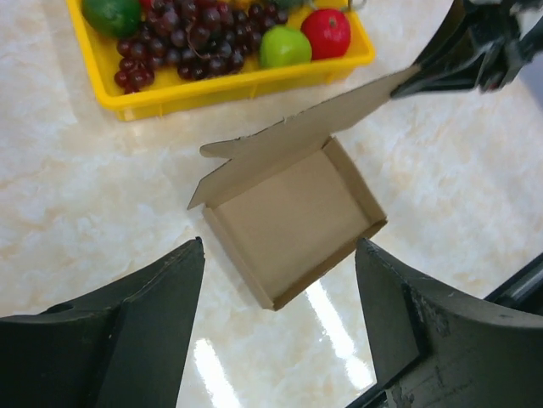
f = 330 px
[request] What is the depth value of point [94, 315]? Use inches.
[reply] Close to 3 inches.
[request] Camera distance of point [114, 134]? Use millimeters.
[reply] Roughly 399 millimeters.
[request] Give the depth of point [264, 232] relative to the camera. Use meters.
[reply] Estimated at 0.42 meters.
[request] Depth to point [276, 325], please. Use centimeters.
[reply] The camera is 39 centimeters from point [276, 325].
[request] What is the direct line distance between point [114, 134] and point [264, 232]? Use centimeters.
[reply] It comes to 22 centimeters.
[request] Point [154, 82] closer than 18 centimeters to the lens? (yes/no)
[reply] No.
